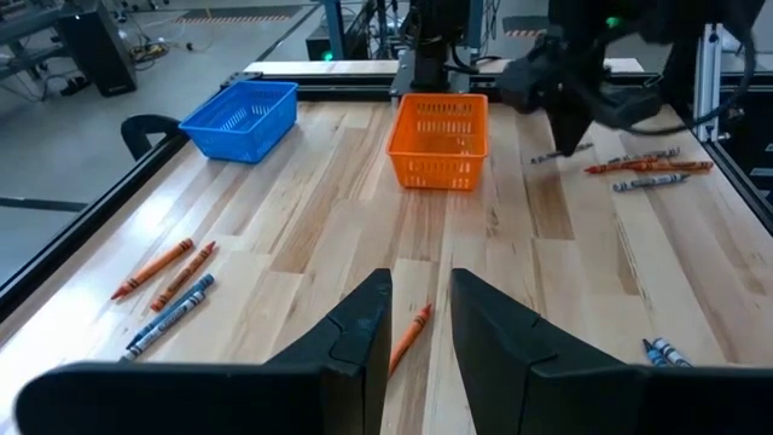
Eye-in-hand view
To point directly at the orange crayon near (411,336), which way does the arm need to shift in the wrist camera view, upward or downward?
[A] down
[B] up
[A]
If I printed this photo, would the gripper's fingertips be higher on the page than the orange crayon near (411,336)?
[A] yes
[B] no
[A]
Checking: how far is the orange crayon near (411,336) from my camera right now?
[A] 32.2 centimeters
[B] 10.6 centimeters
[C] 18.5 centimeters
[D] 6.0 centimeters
[A]
